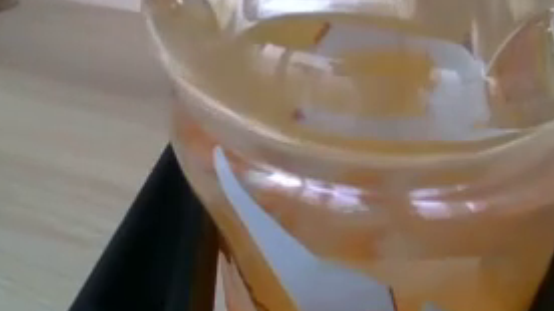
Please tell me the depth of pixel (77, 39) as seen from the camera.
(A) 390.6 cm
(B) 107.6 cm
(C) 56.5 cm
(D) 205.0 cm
C
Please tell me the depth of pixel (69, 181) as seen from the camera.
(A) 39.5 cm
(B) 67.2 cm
A
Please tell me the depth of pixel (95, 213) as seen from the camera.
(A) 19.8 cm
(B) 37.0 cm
B
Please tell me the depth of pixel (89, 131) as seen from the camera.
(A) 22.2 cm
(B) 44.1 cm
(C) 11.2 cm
B
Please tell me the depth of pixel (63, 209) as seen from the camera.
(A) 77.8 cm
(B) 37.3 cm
B
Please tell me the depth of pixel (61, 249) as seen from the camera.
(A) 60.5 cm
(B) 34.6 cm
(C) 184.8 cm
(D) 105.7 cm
B
